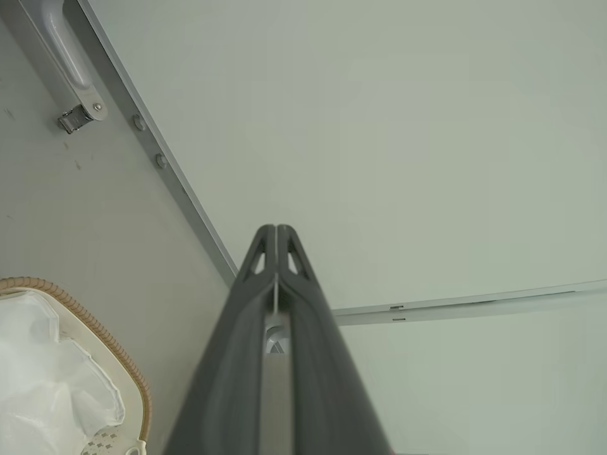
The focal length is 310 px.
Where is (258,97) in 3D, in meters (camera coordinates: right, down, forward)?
(-0.084, -0.252, 0.581)

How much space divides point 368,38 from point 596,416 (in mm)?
1425

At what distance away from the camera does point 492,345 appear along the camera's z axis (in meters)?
0.95

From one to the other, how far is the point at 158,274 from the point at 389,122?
22.97 inches

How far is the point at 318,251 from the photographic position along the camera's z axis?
2.629 ft

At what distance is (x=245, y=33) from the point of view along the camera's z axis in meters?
0.52

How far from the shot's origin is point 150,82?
22.74 inches

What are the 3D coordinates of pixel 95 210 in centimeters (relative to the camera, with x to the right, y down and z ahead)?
(-39.4, -3.3, 54.2)

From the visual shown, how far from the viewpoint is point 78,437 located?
0.39 metres

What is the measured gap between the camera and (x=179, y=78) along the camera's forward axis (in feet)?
1.87

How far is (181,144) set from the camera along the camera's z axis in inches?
25.80

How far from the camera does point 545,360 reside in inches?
37.79

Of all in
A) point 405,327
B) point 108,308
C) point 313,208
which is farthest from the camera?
point 405,327

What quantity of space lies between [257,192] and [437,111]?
1.296 ft

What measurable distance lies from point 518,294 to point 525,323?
0.12 m

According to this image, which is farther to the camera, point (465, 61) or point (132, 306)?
point (132, 306)

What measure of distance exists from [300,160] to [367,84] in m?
0.19

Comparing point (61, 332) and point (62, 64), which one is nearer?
point (61, 332)

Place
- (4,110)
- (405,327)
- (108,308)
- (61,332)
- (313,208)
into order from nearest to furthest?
(61,332) < (4,110) < (108,308) < (313,208) < (405,327)

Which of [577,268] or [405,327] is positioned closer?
[577,268]

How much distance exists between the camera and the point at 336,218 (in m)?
0.73

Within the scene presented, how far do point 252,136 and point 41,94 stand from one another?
38.6 cm

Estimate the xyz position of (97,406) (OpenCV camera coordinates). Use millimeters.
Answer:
(-287, 253, 401)
